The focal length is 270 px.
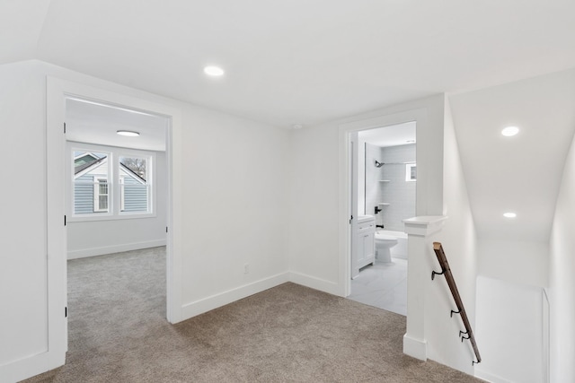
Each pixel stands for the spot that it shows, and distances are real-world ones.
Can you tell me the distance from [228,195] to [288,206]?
1103mm

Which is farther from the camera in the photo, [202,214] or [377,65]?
[202,214]

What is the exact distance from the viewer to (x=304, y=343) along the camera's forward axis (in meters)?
2.44

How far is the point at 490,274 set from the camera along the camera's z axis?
4.42m

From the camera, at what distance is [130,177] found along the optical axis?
647cm

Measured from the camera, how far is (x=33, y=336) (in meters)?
2.02

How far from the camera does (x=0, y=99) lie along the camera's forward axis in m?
1.88

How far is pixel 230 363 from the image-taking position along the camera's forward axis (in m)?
2.16

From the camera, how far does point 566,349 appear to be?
2666mm

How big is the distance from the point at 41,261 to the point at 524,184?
473cm

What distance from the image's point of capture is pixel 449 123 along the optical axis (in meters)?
2.74

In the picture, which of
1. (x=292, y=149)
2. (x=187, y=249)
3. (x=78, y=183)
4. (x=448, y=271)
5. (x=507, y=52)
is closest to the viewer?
(x=507, y=52)

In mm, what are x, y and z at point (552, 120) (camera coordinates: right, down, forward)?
(2396, -641, 2475)

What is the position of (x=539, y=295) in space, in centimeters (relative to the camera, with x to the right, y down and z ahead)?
(391, 162, 426)

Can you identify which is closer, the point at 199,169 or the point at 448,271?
the point at 448,271

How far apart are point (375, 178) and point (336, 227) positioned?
2.96 m

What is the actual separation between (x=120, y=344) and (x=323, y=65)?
291 centimetres

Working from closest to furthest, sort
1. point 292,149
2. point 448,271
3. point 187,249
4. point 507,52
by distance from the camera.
point 507,52 < point 448,271 < point 187,249 < point 292,149

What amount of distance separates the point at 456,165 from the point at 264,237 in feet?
8.20

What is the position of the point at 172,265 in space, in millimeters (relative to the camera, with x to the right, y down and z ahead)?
(-1168, 751, 2795)

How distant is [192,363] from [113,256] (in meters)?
4.55

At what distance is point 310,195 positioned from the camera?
3.90m

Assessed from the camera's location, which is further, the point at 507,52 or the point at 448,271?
the point at 448,271
